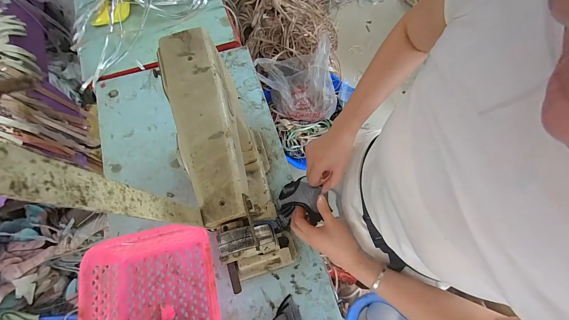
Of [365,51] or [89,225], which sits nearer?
[89,225]

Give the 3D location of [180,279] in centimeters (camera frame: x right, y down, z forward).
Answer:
(-25.1, 29.0, 60.6)

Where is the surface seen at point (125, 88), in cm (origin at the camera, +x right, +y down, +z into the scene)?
(-50.7, -22.9, 79.9)

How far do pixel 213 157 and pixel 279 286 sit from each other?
45.3cm

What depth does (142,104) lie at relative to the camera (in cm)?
77.9

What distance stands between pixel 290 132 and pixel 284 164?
2.438ft

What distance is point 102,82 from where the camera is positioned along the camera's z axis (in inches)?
31.61

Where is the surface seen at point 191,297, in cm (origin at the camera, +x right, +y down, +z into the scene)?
(-22.1, 32.7, 59.7)

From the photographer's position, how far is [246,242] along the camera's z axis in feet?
0.896

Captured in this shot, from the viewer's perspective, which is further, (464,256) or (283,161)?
(283,161)

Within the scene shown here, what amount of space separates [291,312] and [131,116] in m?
0.710

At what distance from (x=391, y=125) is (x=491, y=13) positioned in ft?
0.454

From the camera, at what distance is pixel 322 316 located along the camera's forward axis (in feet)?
1.930

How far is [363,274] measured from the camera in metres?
0.405

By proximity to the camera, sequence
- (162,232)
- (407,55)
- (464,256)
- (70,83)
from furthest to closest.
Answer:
(70,83) > (162,232) > (407,55) > (464,256)

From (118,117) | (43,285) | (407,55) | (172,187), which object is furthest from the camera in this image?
(43,285)

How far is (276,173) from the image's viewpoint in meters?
0.704

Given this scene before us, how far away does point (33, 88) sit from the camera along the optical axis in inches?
38.15

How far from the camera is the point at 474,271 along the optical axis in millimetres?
225

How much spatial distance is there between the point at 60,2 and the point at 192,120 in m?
1.754

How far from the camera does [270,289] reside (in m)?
0.608

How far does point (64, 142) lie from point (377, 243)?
1236 millimetres

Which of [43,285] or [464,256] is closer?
[464,256]
